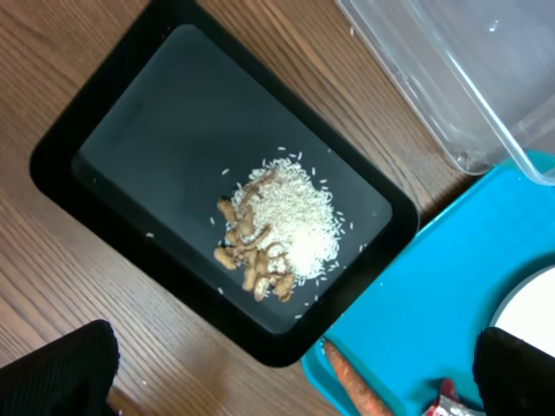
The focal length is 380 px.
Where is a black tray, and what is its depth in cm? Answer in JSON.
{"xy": [163, 125], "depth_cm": 32.0}
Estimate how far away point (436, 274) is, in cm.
35.5
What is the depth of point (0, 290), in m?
0.341
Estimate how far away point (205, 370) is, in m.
0.362
